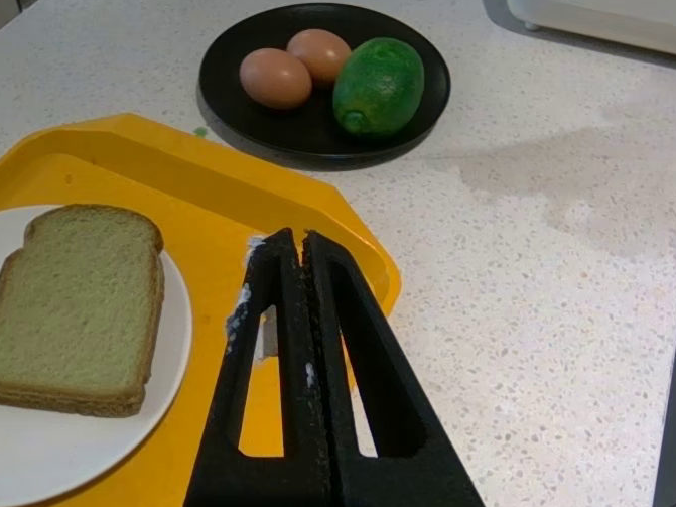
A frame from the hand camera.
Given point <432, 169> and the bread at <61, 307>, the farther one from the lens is point <432, 169>.
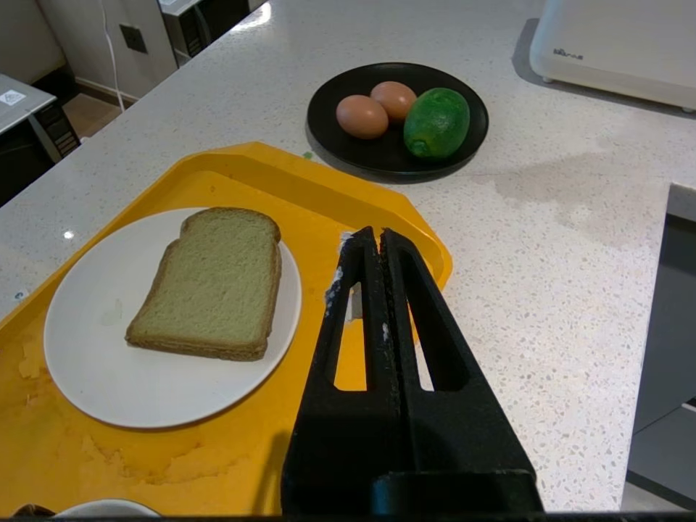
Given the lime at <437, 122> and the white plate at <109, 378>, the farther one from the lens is the lime.
